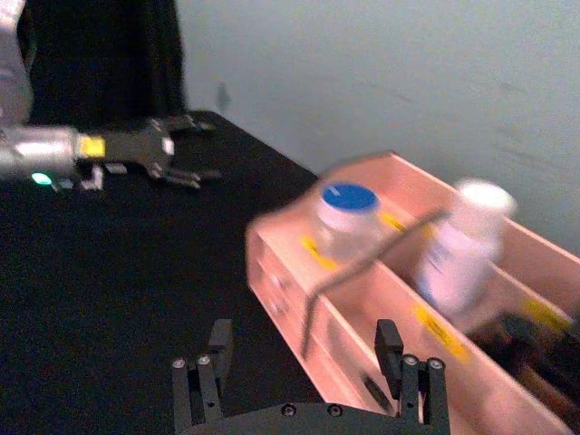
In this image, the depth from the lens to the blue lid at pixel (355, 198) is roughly 316 mm.
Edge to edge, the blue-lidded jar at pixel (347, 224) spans 60 mm.
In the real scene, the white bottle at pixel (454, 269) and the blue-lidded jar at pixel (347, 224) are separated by 92 mm, point to point.
